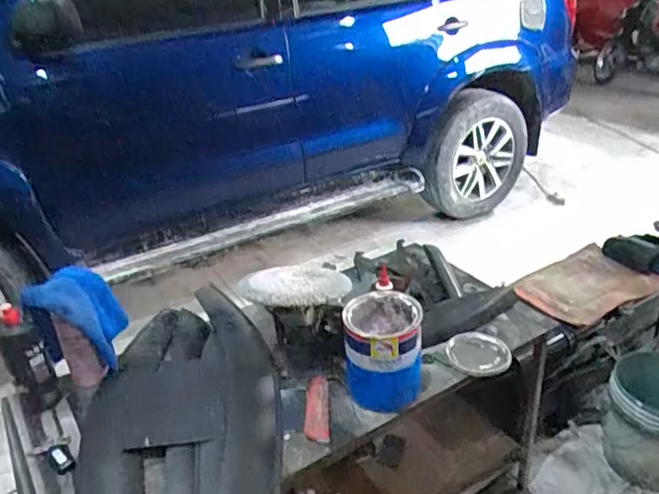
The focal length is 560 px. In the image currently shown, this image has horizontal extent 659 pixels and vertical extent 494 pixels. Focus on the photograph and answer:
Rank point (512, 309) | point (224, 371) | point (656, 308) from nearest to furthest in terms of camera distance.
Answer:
point (224, 371) < point (512, 309) < point (656, 308)

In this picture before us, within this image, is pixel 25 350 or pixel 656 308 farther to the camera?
pixel 656 308

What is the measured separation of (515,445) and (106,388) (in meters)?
1.26

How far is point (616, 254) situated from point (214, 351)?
1894mm

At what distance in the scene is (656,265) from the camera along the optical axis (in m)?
2.32

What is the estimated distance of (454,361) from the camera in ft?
4.56

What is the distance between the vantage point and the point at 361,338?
1177mm

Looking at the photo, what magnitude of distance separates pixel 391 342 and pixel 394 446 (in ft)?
2.83

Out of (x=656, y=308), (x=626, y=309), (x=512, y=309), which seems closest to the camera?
(x=512, y=309)

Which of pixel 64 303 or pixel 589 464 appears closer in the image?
pixel 64 303

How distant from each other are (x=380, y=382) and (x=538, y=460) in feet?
3.31

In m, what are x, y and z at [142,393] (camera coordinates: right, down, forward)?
(-0.448, 0.354, 1.373)

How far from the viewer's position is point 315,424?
3.926 feet

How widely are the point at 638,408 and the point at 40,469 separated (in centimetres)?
164.3

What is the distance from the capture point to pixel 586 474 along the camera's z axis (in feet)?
6.11

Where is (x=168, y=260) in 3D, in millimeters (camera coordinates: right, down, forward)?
(-801, 67, 2842)

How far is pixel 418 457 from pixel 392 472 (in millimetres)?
101

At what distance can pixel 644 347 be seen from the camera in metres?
2.31

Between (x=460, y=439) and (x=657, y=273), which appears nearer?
(x=460, y=439)

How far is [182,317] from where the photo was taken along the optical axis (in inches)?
63.14

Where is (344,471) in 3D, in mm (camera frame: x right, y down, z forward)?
(44, 651, 1612)

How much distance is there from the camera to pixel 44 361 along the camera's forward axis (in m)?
1.33

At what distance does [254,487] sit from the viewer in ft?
3.50
